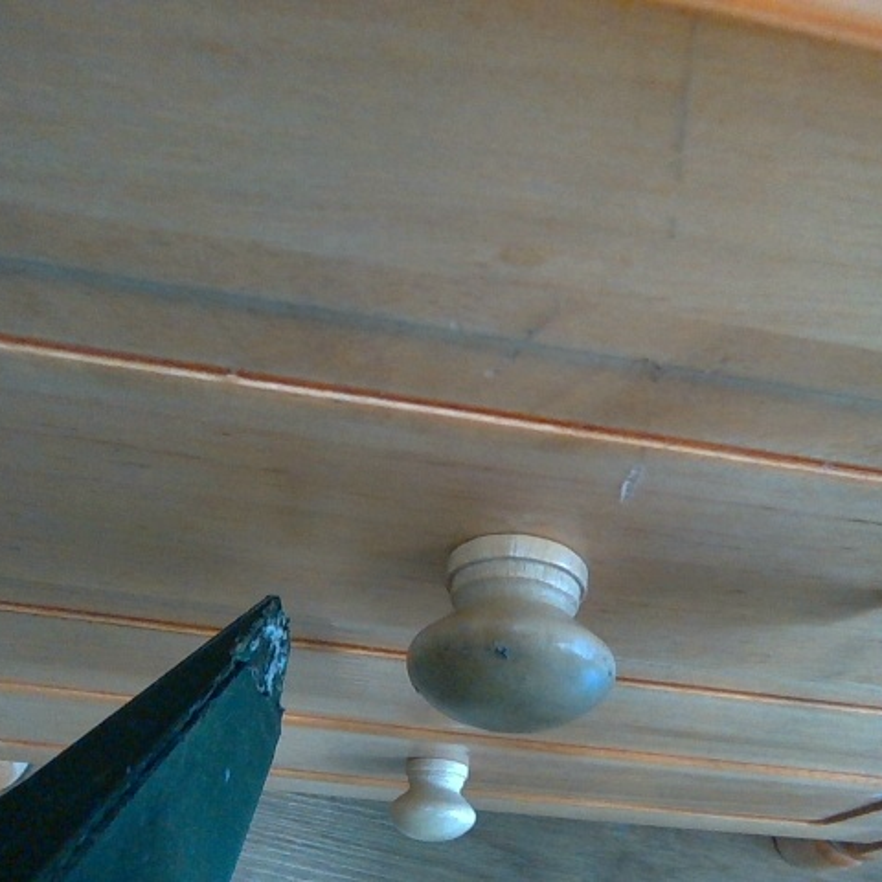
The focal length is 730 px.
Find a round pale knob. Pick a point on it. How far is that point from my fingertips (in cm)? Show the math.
Where the fingertips would meet: at (575, 614), depth ≈ 10.0 cm
Round pale knob: at (432, 813), depth ≈ 20.4 cm
Forward = object depth − fingertip depth = 20.4 − 10.0 = 10.4 cm
Right of the fingertips ≈ -3.2 cm
Down from the fingertips ≈ 7.9 cm
Straight-line distance = √(forward² + right² + down²) = √(10.4² + (-3.2)² + 7.9²) = 13.4 cm
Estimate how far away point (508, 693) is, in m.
0.08
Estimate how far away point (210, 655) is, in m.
0.08
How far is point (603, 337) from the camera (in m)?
0.06
